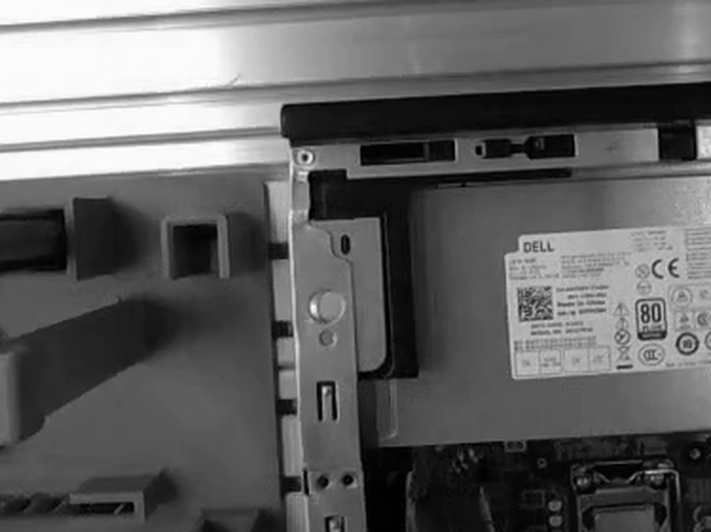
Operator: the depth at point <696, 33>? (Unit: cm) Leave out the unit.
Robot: 35.7
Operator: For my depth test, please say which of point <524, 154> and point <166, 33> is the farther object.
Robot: point <166, 33>
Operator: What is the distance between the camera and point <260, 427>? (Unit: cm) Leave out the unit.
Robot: 38.5
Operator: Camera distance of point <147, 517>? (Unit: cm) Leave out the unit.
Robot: 37.0
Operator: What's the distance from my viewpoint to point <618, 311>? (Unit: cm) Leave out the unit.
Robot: 21.7
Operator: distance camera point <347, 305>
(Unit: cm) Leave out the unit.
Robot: 20.9
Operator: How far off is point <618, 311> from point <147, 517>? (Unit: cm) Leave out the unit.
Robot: 25.5
